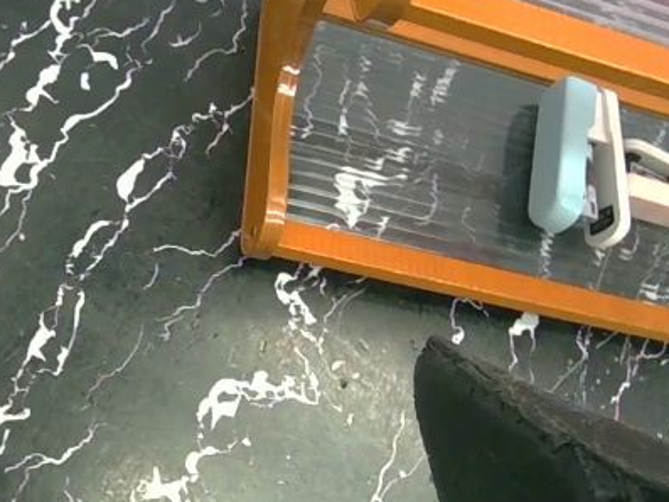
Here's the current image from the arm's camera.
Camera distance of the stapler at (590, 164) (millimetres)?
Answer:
464 mm.
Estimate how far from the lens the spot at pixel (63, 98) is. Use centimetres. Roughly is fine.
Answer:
38 cm.
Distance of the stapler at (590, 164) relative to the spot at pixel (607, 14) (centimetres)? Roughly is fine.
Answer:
15 cm.
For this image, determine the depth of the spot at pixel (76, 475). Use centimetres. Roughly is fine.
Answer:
31 cm.
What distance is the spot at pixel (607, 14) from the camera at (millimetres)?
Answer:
328 mm.
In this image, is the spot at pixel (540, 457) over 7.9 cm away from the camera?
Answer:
Yes.
